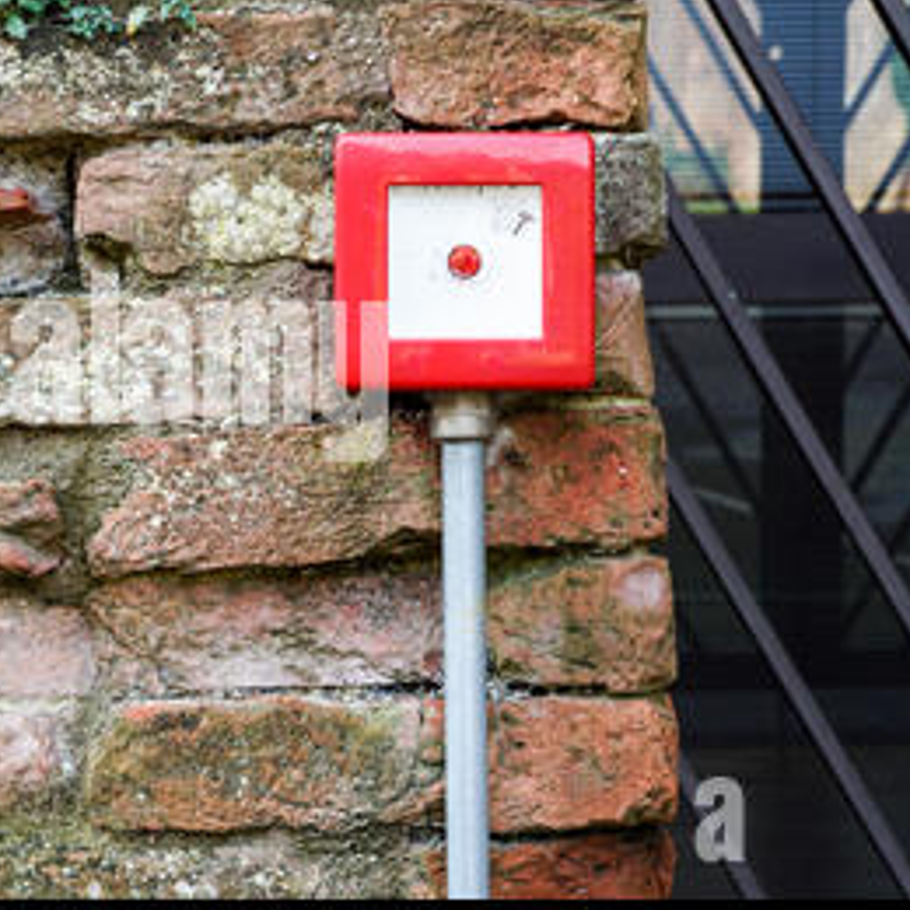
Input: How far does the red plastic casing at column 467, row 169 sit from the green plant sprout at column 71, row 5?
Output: Straight line: 23.1 cm.
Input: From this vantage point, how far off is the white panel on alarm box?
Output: Its depth is about 115.2 cm.
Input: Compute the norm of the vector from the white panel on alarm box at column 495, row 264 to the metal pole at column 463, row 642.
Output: Best guess: 17.5 cm.
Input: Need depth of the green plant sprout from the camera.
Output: Depth: 125.2 cm.
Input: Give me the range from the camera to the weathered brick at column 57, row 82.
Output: 125.2 cm, roughly.
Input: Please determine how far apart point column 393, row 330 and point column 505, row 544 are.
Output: About 15.9 cm.
